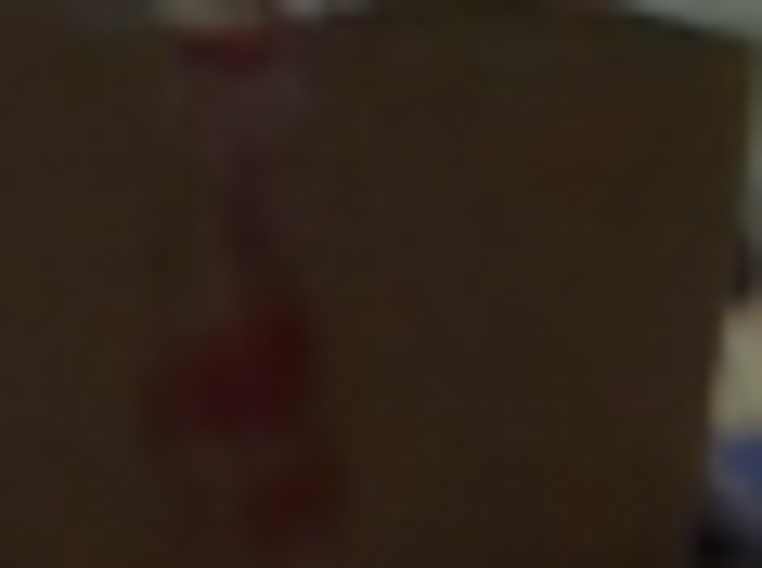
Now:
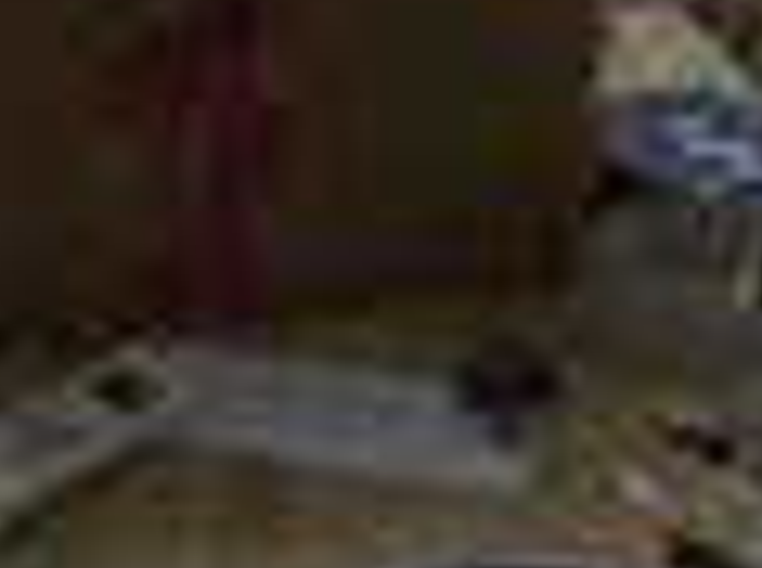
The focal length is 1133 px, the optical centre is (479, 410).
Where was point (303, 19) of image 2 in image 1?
[370, 347]
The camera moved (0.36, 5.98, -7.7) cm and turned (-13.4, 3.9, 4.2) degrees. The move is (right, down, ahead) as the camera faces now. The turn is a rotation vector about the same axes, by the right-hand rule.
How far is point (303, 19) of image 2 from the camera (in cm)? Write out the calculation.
Match in image 1: (370, 347)
Lens distortion: too large to triangulate
Estimated depth ≈ 51.1 cm
